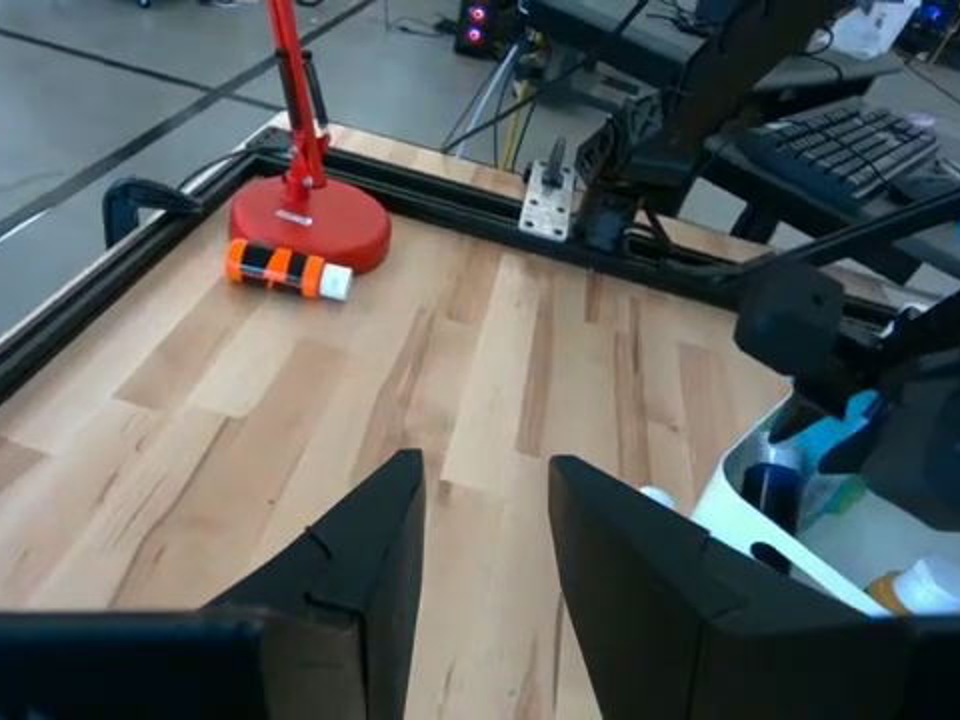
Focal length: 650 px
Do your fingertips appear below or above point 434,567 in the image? Above
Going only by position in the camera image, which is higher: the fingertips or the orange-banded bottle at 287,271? The orange-banded bottle at 287,271
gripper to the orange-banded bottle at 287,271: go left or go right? Left
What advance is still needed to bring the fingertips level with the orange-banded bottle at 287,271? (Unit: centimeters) 41.5 centimeters
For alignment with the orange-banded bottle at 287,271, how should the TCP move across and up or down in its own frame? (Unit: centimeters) 12.6 centimeters left / 5.0 centimeters down
